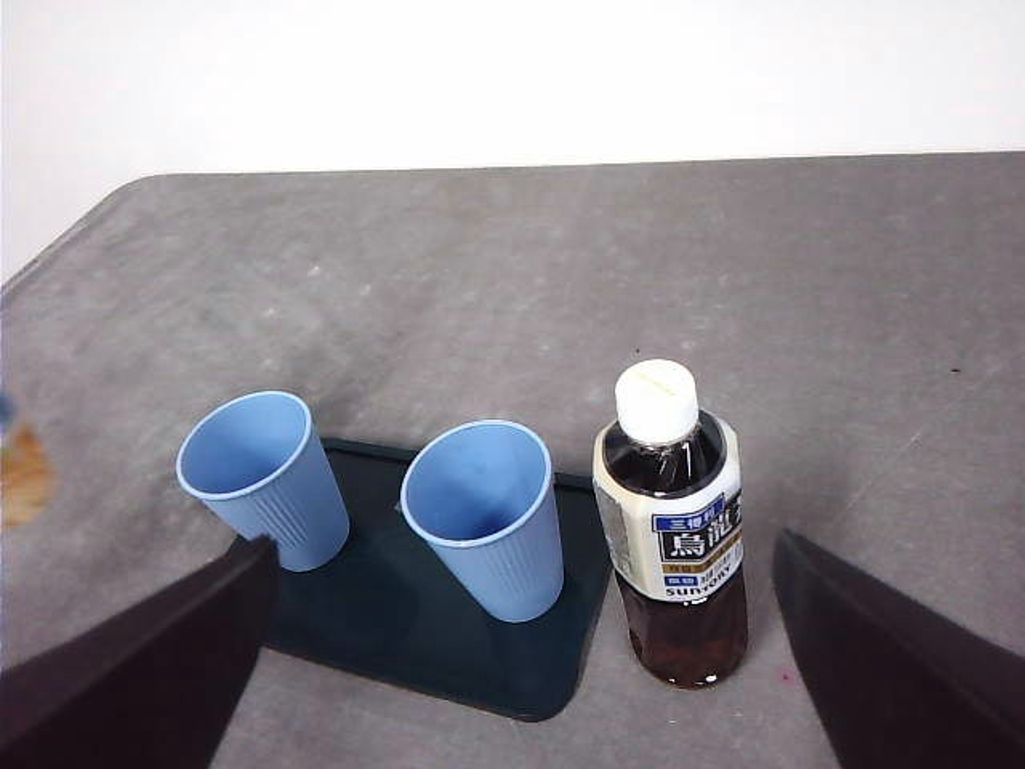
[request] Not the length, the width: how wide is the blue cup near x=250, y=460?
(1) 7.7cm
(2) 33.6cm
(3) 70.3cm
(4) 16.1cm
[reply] 1
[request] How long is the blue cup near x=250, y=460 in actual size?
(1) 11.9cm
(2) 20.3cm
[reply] 1
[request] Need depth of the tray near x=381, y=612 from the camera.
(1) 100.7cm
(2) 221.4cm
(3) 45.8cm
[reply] 3
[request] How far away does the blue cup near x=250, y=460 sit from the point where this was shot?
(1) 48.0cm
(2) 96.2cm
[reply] 1
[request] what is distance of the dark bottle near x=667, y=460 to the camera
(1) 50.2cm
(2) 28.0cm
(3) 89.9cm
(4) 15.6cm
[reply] 2
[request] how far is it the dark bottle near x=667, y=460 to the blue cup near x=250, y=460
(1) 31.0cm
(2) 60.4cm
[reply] 1
